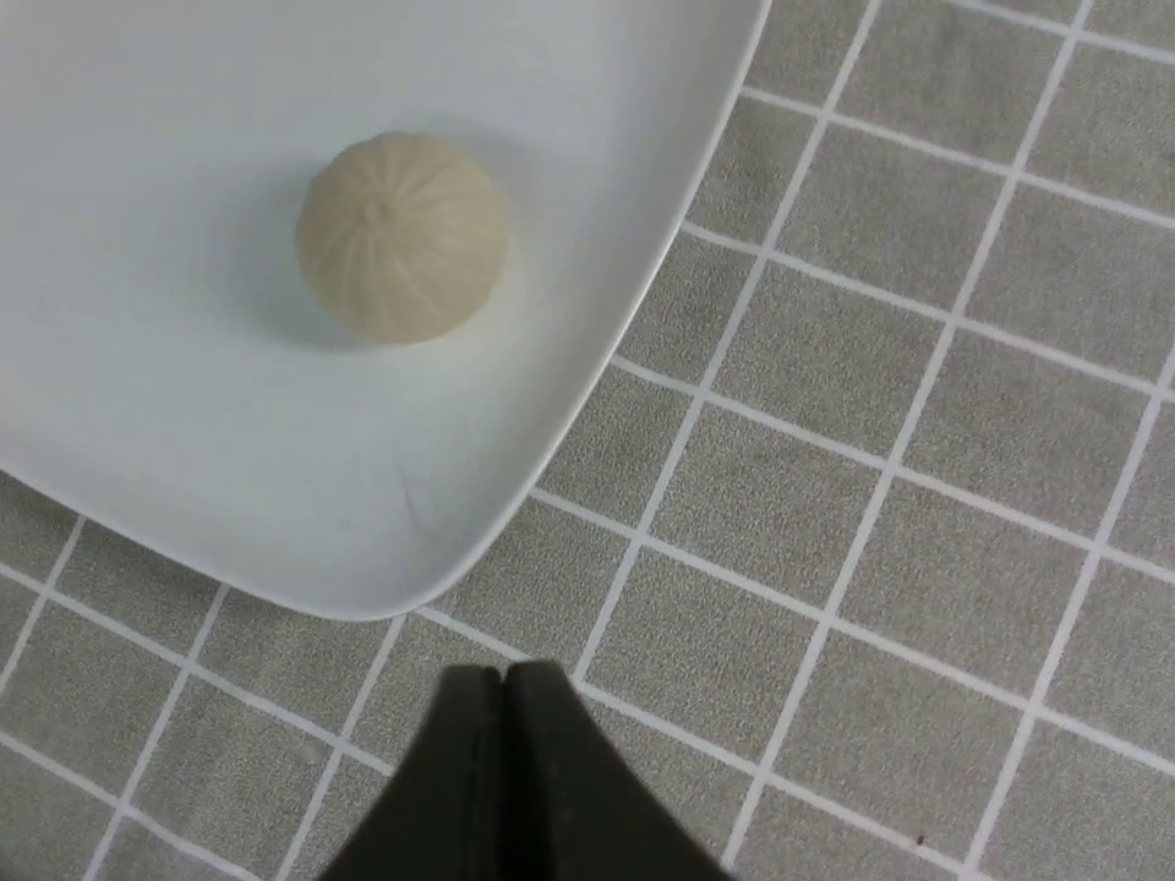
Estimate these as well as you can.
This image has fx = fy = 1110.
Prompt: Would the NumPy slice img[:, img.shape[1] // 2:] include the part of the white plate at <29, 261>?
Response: no

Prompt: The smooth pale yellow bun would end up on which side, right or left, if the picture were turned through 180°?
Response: right

